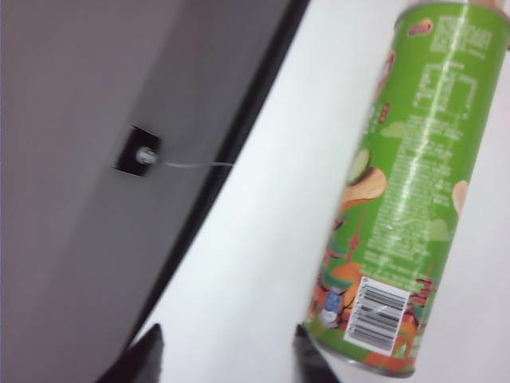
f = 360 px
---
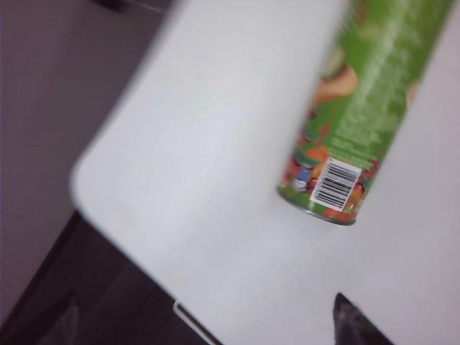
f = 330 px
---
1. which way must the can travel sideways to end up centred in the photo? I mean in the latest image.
left
